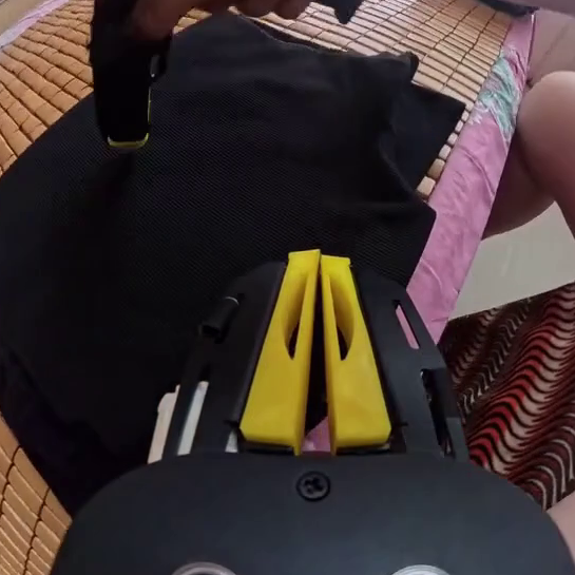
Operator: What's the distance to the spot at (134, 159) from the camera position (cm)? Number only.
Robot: 19.3
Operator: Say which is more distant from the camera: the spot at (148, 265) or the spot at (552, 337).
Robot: spot at (552, 337)
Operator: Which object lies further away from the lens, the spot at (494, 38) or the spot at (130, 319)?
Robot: spot at (494, 38)
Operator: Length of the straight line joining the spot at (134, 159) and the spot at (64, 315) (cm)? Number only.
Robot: 11.9
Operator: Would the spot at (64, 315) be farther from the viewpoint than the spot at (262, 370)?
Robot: Yes
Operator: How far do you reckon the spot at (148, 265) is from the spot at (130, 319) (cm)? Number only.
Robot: 3.4
